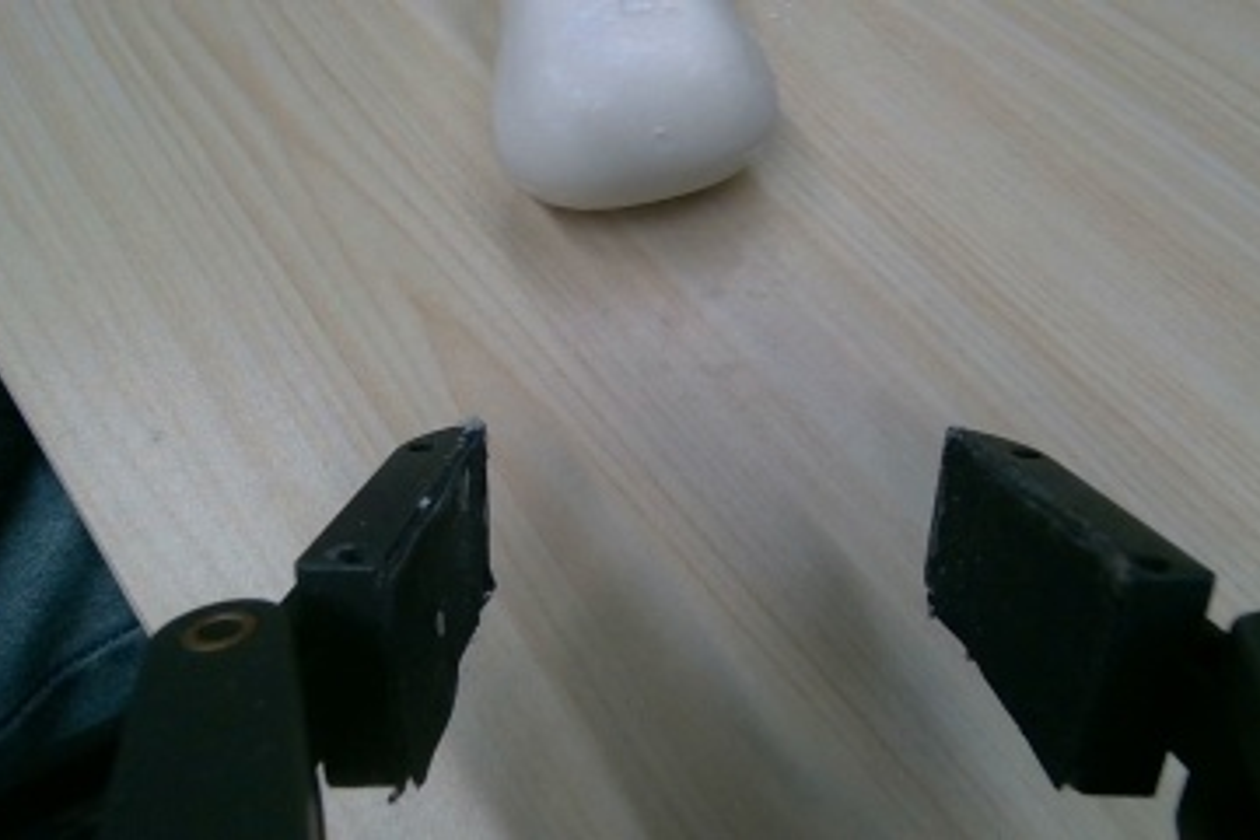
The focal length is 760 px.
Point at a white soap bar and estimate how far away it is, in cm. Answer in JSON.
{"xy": [635, 99], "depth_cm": 12.7}
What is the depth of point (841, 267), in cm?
14.8
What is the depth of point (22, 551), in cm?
20.6
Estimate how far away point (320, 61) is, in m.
0.17
